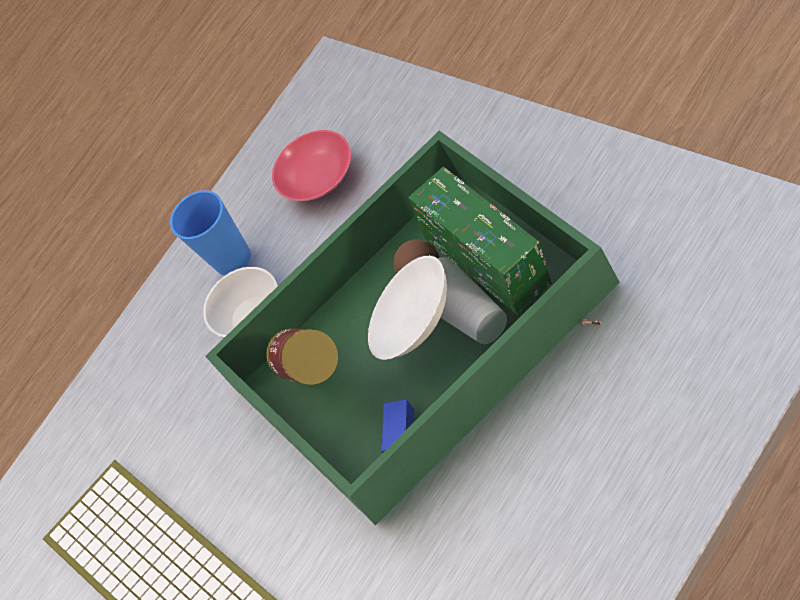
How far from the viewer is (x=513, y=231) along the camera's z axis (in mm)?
2143

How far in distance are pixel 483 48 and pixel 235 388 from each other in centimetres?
129.9

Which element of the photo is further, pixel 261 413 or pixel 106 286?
pixel 106 286

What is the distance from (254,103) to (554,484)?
1.647 meters

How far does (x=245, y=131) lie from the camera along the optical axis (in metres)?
3.534

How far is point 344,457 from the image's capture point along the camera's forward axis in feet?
7.250

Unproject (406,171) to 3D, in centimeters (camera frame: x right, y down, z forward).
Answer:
(0.8, -15.8, 231.4)

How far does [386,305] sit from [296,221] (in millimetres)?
254

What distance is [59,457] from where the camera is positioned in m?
2.380

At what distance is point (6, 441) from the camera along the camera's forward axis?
10.984 ft

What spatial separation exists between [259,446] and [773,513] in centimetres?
84.5

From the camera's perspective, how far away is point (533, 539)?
2.060 metres

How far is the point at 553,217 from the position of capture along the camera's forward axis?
218.9cm

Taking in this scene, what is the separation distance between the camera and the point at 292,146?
8.144 ft

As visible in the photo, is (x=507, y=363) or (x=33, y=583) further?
(x=33, y=583)

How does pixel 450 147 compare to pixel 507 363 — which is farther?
pixel 450 147

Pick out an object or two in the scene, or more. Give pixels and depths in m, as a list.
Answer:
- cup [470, 306]: 2.184 m
- box [481, 240]: 2.147 m

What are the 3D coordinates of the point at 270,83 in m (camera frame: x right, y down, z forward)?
(-0.245, -0.410, 3.577)
